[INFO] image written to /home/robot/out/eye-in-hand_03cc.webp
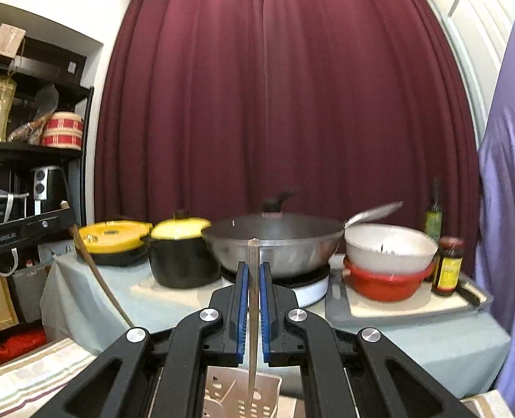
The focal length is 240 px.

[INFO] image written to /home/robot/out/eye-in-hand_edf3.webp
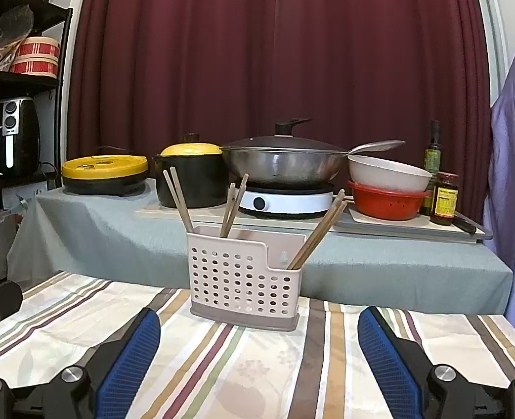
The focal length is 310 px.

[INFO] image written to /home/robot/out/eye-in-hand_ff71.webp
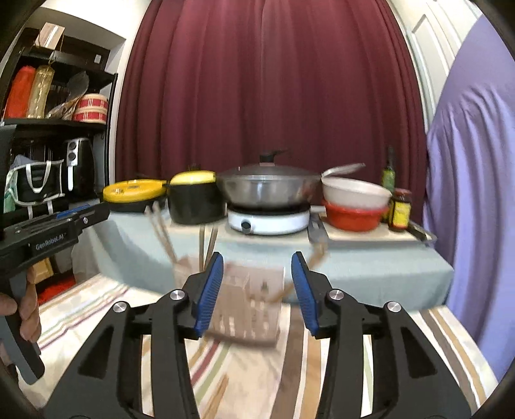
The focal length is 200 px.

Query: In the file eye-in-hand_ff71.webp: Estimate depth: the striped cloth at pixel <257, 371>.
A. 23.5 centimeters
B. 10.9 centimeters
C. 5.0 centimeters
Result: A. 23.5 centimeters
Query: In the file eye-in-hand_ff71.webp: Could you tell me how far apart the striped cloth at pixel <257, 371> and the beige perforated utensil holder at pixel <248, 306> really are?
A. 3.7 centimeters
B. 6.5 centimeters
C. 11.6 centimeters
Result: C. 11.6 centimeters
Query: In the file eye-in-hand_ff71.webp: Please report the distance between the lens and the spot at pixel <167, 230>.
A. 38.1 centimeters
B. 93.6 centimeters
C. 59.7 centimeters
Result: C. 59.7 centimeters
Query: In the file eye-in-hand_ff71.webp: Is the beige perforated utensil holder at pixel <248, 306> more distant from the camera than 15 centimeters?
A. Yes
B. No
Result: A. Yes
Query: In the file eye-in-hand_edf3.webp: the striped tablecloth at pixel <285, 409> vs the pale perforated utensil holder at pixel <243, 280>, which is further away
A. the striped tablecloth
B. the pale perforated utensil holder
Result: B. the pale perforated utensil holder
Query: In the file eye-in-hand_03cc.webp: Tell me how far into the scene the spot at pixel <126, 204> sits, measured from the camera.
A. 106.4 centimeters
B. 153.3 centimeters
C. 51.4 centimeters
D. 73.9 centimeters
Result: A. 106.4 centimeters
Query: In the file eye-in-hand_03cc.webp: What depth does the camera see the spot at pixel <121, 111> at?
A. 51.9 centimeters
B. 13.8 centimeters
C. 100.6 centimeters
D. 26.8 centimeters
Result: C. 100.6 centimeters
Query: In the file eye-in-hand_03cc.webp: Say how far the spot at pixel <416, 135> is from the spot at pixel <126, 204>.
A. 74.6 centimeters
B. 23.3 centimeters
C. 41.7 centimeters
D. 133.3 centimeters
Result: D. 133.3 centimeters
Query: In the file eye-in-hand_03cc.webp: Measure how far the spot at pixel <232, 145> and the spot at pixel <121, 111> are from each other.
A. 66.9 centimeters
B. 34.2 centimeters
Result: A. 66.9 centimeters
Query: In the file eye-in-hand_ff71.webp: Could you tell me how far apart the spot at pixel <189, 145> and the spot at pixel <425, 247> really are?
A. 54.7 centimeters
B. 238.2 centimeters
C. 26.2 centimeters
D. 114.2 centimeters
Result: D. 114.2 centimeters
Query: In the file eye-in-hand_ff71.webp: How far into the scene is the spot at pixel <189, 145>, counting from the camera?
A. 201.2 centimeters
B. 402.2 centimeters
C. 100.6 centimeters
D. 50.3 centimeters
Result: C. 100.6 centimeters
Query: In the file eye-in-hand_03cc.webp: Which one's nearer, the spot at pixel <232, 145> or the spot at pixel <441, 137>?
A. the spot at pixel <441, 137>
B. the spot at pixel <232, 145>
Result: A. the spot at pixel <441, 137>
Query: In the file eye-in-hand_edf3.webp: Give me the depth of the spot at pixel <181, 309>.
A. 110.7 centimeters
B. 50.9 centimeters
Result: B. 50.9 centimeters
